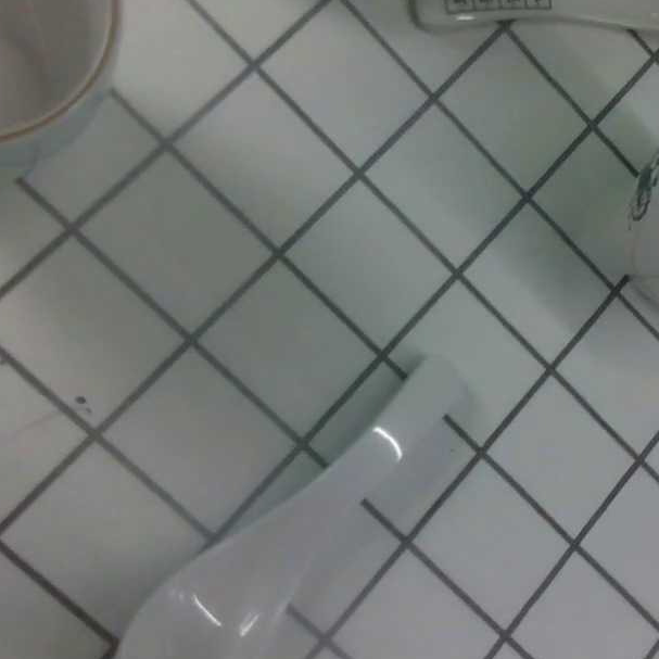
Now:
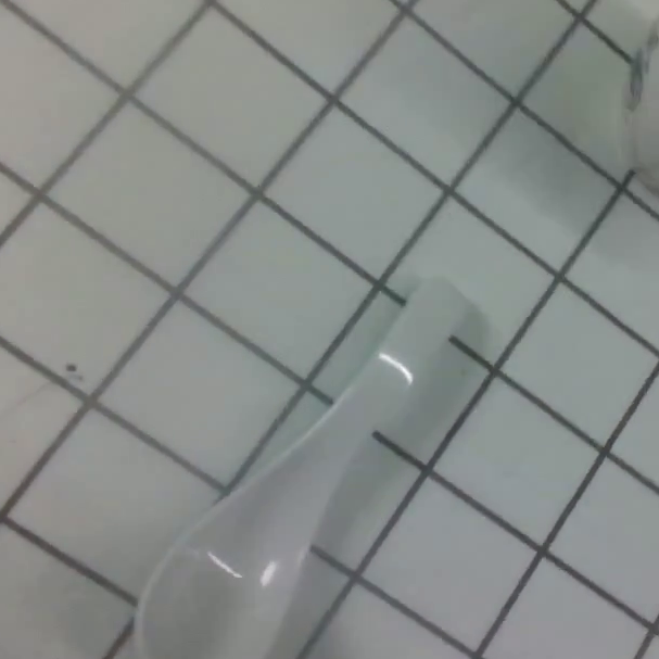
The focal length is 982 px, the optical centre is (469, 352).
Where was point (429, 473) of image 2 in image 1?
[408, 546]
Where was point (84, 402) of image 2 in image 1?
[88, 434]
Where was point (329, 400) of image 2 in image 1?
[324, 462]
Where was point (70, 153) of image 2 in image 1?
[108, 195]
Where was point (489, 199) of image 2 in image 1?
[493, 286]
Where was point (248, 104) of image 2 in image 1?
[282, 171]
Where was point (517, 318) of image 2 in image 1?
[507, 403]
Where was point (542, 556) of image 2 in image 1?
[504, 641]
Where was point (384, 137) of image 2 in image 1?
[405, 218]
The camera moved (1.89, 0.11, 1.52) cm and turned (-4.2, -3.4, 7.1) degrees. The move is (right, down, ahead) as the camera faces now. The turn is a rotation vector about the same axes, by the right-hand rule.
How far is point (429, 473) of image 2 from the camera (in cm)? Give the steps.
In image 1: (408, 546)
Lens distortion: small
With the camera's turn undone = (408, 546) rotated by (4.2, 3.4, -7.1) degrees = (486, 474)
Shift in x = 486 - 429 = 57 px
Pixels from centre = 486 - 469 = 17 px
Depth = (focal length * move right - pixels from centre * move ahead) / shift = (982 * 1.89 - 17 * 1.52) / 57 = (1855.98 - 25.84) / 57 = 1830.14 / 57 = 32.1 cm
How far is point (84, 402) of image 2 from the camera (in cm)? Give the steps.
In image 1: (88, 434)
Lens distortion: small
With the camera's turn undone = (88, 434) rotated by (4.2, 3.4, -7.1) degrees = (163, 403)
Shift in x = 163 - 84 = 79 px
Pixels from centre = 163 - 469 = -306 px
Depth = (focal length * move right - pixels from centre * move ahead) / shift = (982 * 1.89 - (-306) * 1.52) / 79 = (1855.98 - (-465.12)) / 79 = 2321.1 / 79 = 29.4 cm
